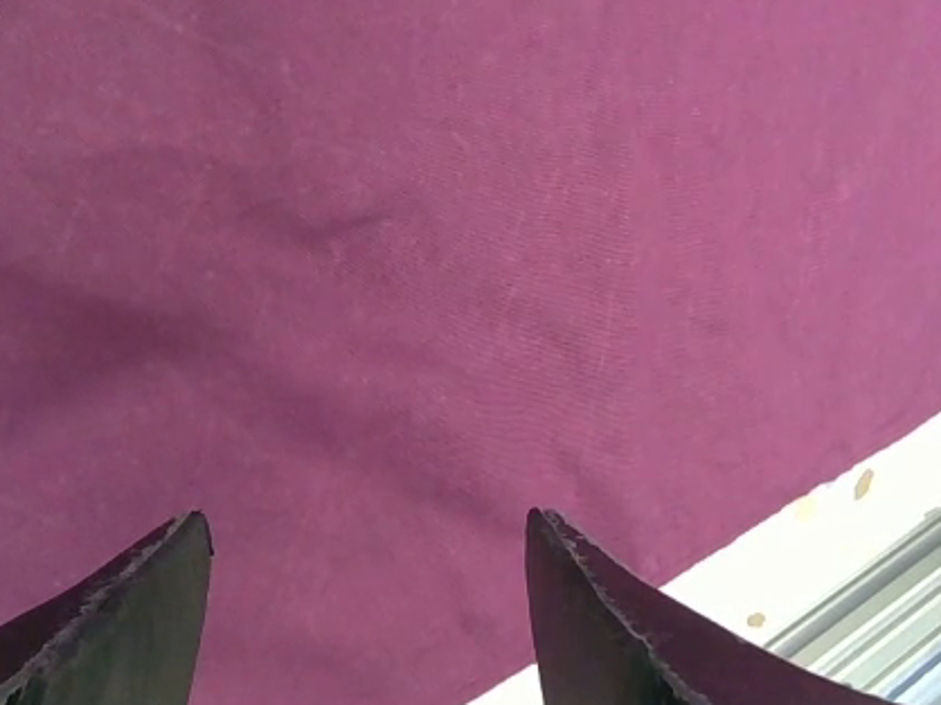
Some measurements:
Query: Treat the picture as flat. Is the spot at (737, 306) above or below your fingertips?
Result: The spot at (737, 306) appears above the fingertips in the picture.
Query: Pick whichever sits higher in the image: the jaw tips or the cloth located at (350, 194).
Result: In the image, the cloth located at (350, 194) appears higher than the jaw tips.
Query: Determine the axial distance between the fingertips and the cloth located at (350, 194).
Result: 9.3 centimetres along the approach axis.
